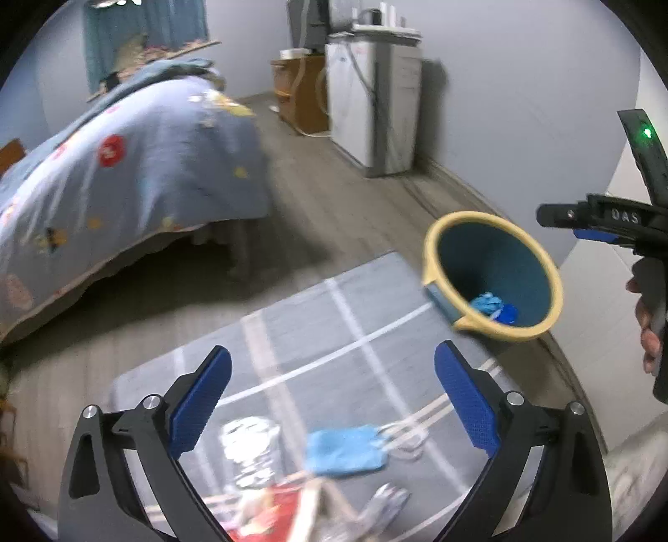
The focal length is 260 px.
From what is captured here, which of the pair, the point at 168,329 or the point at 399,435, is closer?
the point at 399,435

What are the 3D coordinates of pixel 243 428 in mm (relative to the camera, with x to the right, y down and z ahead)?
(-106, 178, 245)

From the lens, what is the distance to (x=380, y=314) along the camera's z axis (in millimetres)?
342

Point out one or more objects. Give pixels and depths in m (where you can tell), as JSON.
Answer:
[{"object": "bin", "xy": [434, 246], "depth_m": 0.372}, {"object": "silver foil wrapper", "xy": [251, 446], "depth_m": 0.231}, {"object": "crumpled silver wrapper", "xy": [384, 505]}, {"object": "red packet", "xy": [276, 513]}, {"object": "rug", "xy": [368, 300], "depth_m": 0.357}, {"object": "blue quilt", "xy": [138, 167], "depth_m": 0.405}]

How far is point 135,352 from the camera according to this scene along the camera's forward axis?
0.536 m

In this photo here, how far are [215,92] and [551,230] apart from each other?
98.0 centimetres

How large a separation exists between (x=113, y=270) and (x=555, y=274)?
1.049 meters

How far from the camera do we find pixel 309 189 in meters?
0.966

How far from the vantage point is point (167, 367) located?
0.966ft

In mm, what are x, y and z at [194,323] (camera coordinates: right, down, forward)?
(-372, 128, 602)

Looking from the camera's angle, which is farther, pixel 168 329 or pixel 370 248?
pixel 370 248

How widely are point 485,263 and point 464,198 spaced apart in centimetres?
51.0

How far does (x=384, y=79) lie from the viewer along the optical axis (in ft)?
2.279

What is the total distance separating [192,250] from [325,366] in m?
0.696

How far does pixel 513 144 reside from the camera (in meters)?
0.573

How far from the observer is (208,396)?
82 mm

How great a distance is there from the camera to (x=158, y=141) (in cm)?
39.5

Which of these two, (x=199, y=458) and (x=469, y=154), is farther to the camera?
(x=469, y=154)
